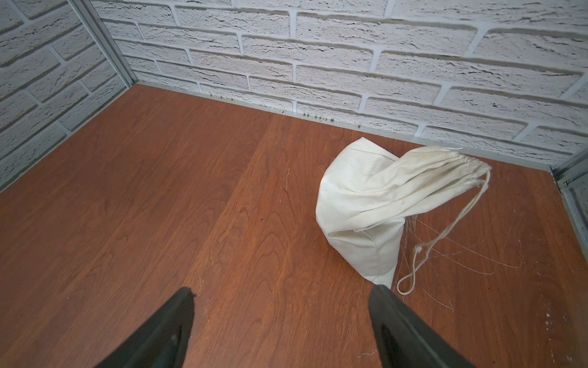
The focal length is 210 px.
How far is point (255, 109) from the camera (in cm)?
58.0
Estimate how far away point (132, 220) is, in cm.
40.8
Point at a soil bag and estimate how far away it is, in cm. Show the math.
Pixel: (365, 209)
Opposite edges: (337, 250), (433, 146)
Apparent size = √((433 − 337)² + (250 − 146)²) = 142 px
Actual size ≈ 16.7 cm
Depth = focal length × actual size ÷ apparent size = 210 × 16.7 ÷ 142 = 24.7 cm
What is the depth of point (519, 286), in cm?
31.0
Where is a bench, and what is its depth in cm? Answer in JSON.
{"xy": [159, 191], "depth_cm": 44.4}
